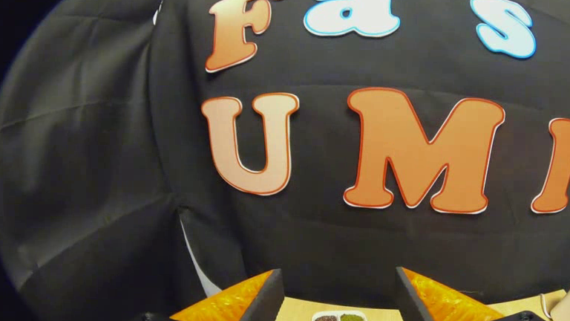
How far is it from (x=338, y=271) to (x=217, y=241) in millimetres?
516

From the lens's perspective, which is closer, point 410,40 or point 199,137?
point 410,40

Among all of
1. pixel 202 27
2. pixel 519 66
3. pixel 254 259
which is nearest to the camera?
pixel 519 66

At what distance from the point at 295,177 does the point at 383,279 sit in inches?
16.82

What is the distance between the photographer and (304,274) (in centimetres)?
70.2

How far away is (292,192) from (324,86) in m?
0.324

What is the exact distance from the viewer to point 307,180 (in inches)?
23.77

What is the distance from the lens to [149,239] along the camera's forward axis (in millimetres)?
700

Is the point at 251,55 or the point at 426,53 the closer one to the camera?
the point at 426,53

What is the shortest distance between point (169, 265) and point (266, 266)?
0.395 m

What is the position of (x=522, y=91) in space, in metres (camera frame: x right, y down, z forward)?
(0.541, -0.211, 0.327)

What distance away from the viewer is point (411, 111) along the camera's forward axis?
453 mm

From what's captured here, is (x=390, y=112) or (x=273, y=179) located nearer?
(x=390, y=112)

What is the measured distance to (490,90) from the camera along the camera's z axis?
0.368 m

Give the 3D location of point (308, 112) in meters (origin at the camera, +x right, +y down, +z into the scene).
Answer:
(0.053, -0.130, 0.557)

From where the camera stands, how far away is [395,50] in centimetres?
44.6

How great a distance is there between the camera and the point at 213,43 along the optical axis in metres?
0.641

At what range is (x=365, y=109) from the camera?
494 millimetres

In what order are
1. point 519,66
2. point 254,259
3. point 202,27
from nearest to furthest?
1. point 519,66
2. point 202,27
3. point 254,259

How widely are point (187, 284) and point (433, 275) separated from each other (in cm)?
95.5

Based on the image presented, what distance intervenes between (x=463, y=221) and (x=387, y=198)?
0.719 ft

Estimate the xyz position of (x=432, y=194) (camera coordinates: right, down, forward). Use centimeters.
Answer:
(34.2, 8.7, 47.3)

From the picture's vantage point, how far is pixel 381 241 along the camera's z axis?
0.552 meters
